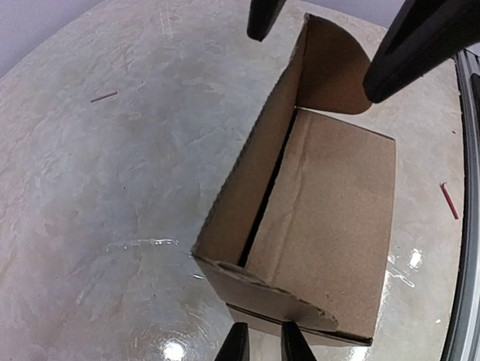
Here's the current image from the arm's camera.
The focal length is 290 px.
Query: If I flick the thin stick seen at (98, 99) sideways toward whichever left-or-right border of the image is closest, does it go right or left?
Result: Left.
Query: Suppose the thin stick seen at (98, 99) gets flicked horizontally so it crosses the whole picture before leaving. Does it go left or right?
Result: Right.
